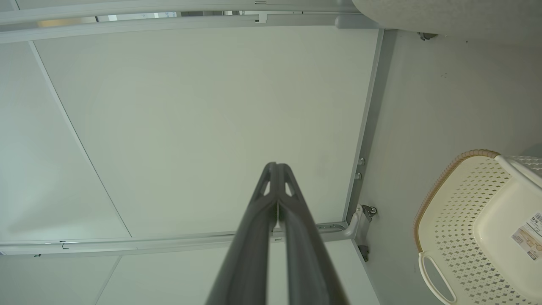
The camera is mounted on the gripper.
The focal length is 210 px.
Quick check: how far is the spot at pixel [99, 216] from the spot at pixel [151, 192]?
[A] 33.6 centimeters
[B] 17.1 centimeters
[A]

How far off is the spot at pixel [99, 216] from whoever took this picture?
[A] 207.2 centimeters
[B] 101.9 centimeters
[B]

Need to know how much deeper the spot at pixel [150, 232] is than the spot at pixel [88, 286].
[A] 22.5 centimeters
[B] 48.5 centimeters
[A]

At what distance from the camera does the spot at pixel [460, 81] appear?
[A] 49.7 centimeters
[B] 71.3 centimeters
[A]

The spot at pixel [429, 98] further away than the spot at pixel [213, 235]?
[A] No
[B] Yes
[A]

